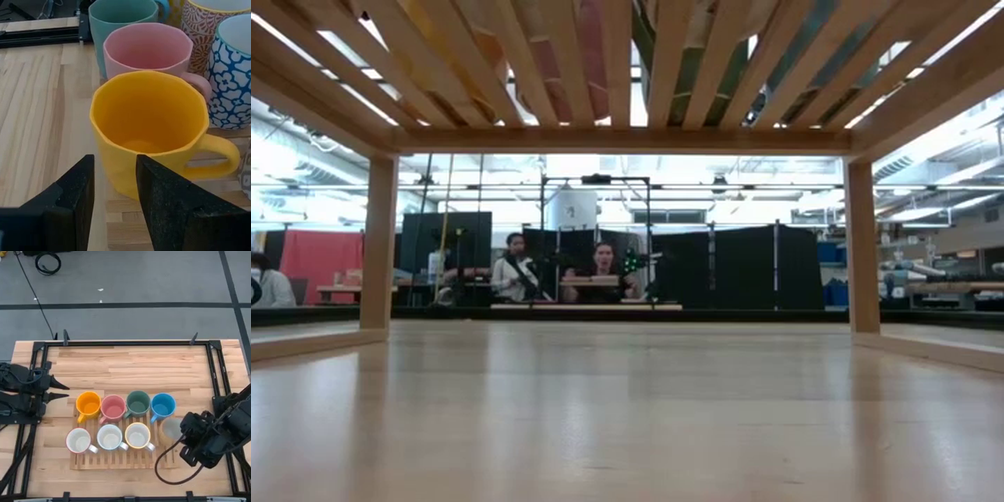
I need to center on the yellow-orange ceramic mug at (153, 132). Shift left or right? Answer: right
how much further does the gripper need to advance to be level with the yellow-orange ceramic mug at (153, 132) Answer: 4.9 inches
